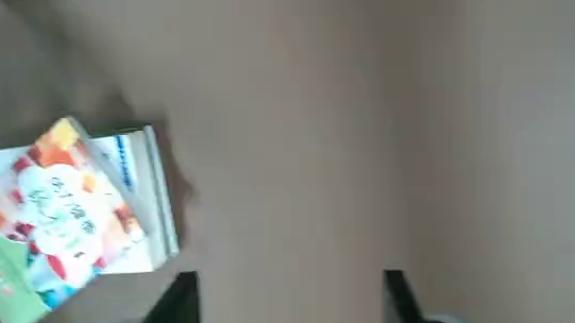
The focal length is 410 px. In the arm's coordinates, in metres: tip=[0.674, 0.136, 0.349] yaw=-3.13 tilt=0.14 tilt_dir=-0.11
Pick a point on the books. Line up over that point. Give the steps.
Books: at (66, 216)
Going straight down, the gripper lands at: (351, 154)
Error right in the picture ≈ -0.334 m
Error up in the picture ≈ -0.071 m
Picture right, in the arm's axes = (cos(yaw), sin(yaw)) = (cos(-3.13), sin(-3.13)) = (-1.000, -0.012)
Picture up, in the arm's axes = (-sin(yaw), cos(yaw)) = (0.012, -1.000)
Move = error right × picture right + error up × picture up = -0.334 × (-1.000, -0.012) + (-0.071) × (0.012, -1.000) = (0.333, 0.075) m
New position = tip + move = (0.674, 0.136) + (0.333, 0.075) = (1.007, 0.211) m
Distance to move = √(0.333² + 0.075²) = 0.341 m
Lined up to begin with (within 0.02 m)? 0.341 ≥ 0.02, so no
